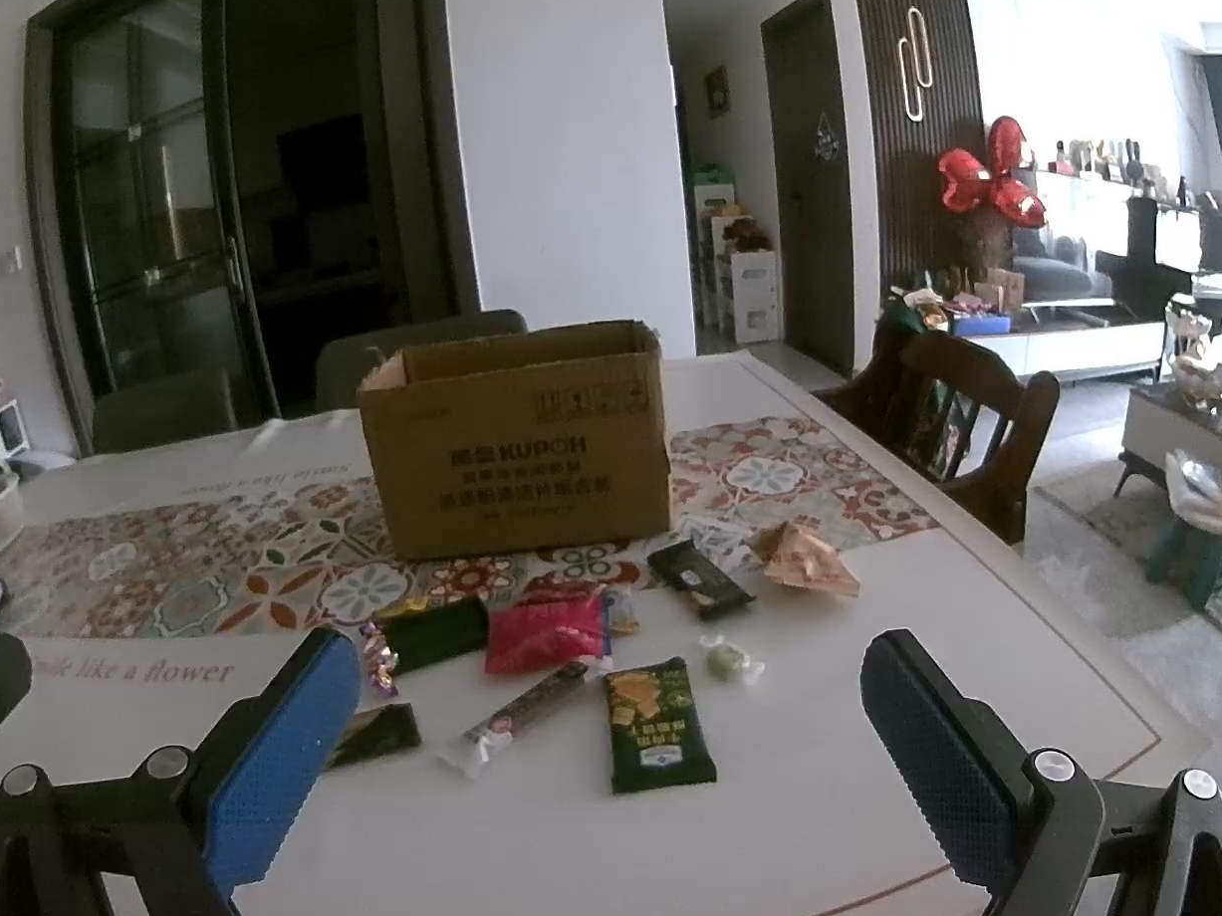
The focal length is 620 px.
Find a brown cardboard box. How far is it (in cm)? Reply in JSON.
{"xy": [515, 440], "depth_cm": 45.0}
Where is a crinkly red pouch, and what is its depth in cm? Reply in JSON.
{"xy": [543, 633], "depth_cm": 36.1}
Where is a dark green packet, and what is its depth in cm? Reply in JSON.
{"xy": [653, 723], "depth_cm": 30.2}
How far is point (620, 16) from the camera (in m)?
1.391
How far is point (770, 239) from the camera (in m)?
3.754
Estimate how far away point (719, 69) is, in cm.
379.6
